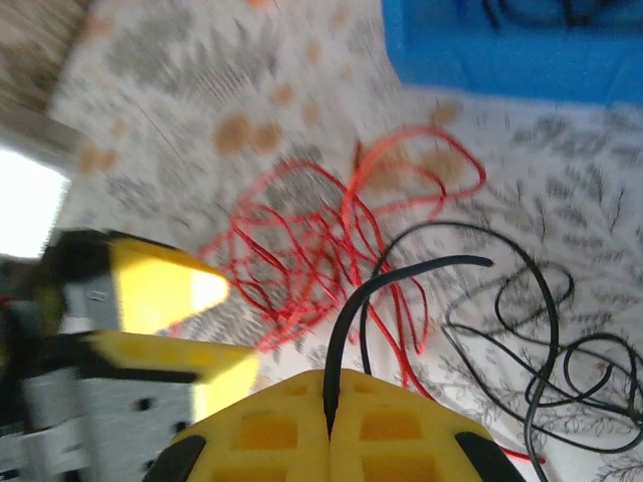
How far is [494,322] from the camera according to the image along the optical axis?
20.8 cm

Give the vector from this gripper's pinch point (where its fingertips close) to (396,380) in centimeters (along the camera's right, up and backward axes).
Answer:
(4.0, -4.4, -13.1)

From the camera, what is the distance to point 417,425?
0.224ft

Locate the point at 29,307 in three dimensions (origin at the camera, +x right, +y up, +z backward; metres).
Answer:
(-0.107, -0.024, -0.141)

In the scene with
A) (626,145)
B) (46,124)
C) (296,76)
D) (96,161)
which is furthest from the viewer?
(96,161)

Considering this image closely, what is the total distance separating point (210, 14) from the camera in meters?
0.41

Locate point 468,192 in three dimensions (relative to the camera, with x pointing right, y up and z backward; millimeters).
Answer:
(86, 29, -233)

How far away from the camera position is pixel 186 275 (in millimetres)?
210

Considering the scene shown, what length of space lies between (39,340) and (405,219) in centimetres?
19.4

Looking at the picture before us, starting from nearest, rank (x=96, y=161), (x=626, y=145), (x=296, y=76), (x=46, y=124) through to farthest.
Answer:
(x=46, y=124), (x=626, y=145), (x=296, y=76), (x=96, y=161)

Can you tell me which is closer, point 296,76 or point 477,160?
point 477,160

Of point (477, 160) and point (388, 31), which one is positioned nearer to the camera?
point (388, 31)

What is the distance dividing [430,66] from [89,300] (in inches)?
8.49

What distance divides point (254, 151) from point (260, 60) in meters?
0.09

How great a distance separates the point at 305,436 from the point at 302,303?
202 millimetres

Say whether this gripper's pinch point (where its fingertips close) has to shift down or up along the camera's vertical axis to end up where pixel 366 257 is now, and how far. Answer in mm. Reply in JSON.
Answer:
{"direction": "up", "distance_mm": 25}

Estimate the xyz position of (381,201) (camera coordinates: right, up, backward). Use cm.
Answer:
(3.7, 2.6, -25.8)

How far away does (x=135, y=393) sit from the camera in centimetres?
12.2

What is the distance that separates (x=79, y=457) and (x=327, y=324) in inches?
5.98

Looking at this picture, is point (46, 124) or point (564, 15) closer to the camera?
point (46, 124)

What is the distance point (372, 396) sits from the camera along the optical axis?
0.07 meters

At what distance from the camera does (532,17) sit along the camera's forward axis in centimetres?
23.7

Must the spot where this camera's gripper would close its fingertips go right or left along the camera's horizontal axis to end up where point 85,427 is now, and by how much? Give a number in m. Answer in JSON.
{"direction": "left", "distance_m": 0.076}

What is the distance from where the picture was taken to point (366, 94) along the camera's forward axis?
286 mm

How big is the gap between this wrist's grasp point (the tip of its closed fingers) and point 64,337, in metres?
0.10

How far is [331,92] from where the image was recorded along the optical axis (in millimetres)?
302

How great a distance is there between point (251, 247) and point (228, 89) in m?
0.16
